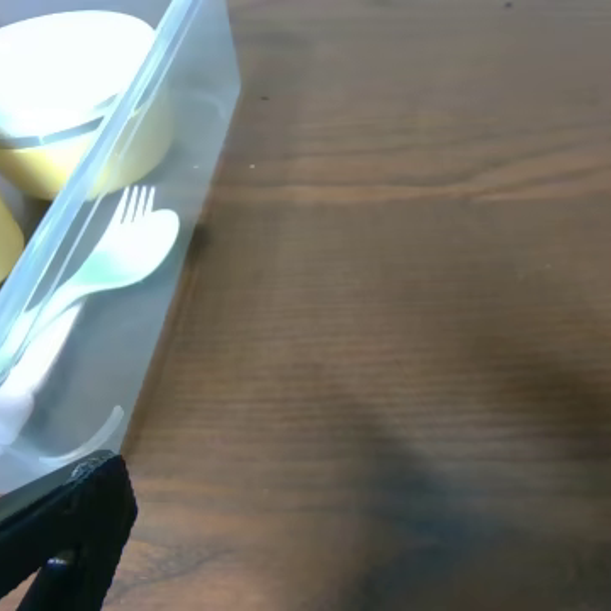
**Question:** right of the claw: the cream cup located at (28, 85)?
**Answer:** No.

**Question:** For the gripper to line up with the cream cup located at (28, 85), what vertical move in the end effector's frame is needed? (in centimeters)
**Answer:** Up 5.5cm.

**Question:** With 37cm more along my pointing direction, would I still be short of the cream cup located at (28, 85)?
**Answer:** No.

